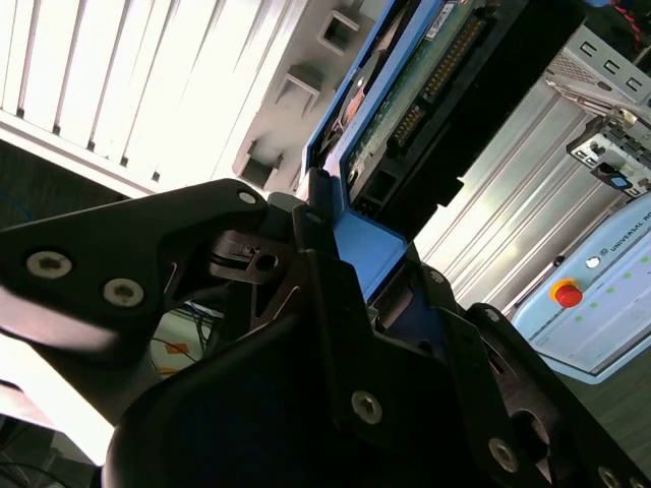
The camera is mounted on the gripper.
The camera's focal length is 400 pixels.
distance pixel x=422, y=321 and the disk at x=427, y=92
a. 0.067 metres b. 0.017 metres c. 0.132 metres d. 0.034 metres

a.

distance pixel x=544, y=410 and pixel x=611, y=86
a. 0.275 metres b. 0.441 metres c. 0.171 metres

a.

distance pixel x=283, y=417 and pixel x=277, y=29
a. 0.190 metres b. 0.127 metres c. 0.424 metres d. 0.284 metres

c.

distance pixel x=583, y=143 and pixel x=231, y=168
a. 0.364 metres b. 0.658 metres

a.

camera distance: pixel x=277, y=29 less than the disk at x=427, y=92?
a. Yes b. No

b.

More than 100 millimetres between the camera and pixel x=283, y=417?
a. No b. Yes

a.

